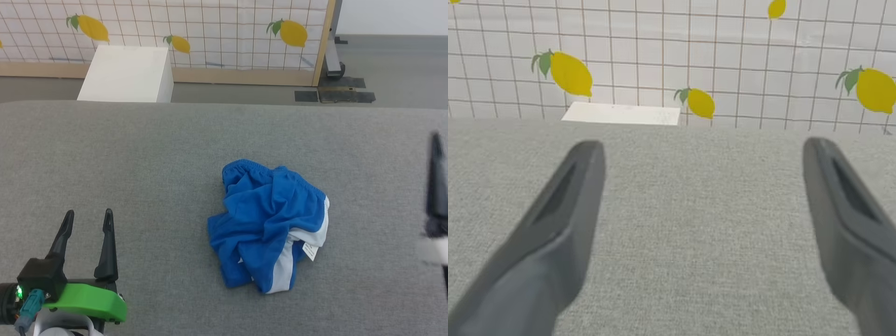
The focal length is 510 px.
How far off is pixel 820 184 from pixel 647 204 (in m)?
0.254

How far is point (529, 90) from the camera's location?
38.64 inches

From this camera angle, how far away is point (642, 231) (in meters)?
0.320

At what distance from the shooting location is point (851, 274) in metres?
0.080

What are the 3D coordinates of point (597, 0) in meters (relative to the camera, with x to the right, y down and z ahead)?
(-0.136, -0.302, 0.873)

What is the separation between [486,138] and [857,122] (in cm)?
73.1

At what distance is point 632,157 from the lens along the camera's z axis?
0.405 meters

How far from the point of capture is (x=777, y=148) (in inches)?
16.83

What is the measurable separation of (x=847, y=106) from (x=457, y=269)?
2.664 feet

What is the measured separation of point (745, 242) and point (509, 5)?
758mm

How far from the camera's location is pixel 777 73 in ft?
3.018

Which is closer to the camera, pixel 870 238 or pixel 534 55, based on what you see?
pixel 870 238

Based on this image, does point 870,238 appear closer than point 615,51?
Yes

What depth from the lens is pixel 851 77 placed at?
0.909m

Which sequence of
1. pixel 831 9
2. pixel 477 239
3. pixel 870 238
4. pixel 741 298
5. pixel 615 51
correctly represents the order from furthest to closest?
pixel 615 51 > pixel 831 9 > pixel 477 239 > pixel 741 298 > pixel 870 238

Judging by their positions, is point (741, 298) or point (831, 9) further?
point (831, 9)

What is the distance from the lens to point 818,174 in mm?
95

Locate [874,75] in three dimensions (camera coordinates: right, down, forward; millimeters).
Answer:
(374, -173, 905)

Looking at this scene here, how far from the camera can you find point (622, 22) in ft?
2.928

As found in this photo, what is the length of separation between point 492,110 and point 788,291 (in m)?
0.864

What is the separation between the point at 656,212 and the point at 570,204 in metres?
0.251

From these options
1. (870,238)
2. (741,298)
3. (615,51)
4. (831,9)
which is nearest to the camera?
(870,238)

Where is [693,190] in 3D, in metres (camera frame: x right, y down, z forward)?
(0.015, 0.015, 0.359)
